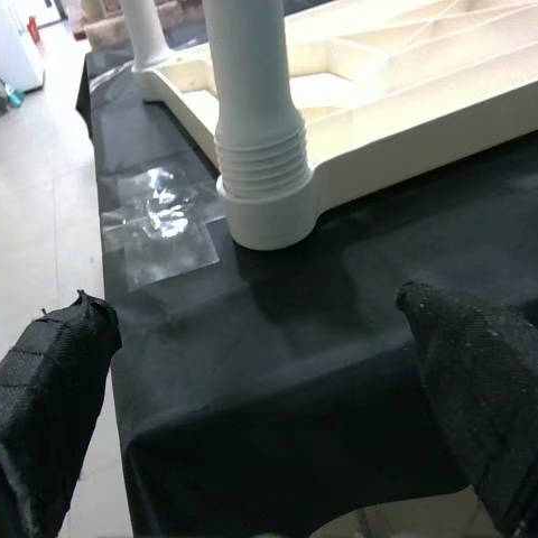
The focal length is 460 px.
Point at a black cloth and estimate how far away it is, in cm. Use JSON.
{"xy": [274, 414], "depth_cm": 17.5}
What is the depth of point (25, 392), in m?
0.07
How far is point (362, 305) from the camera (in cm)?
20.3
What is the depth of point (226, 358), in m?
0.20
